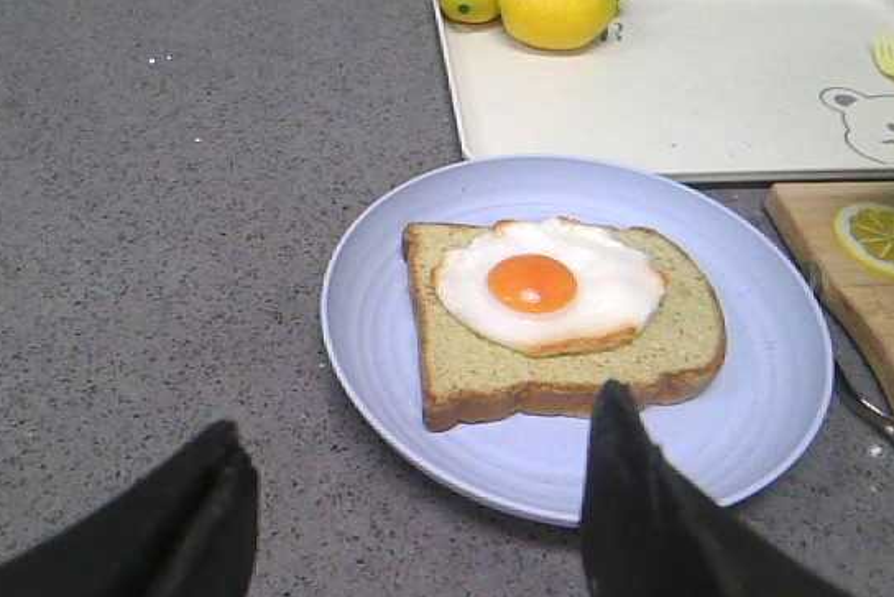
Would the white tray at (725, 79) be on the right or left hand side of a person facing the camera head-on?
left
Which way should the camera pan to bring the white tray at (725, 79) to the centre of the view, right or left?
right
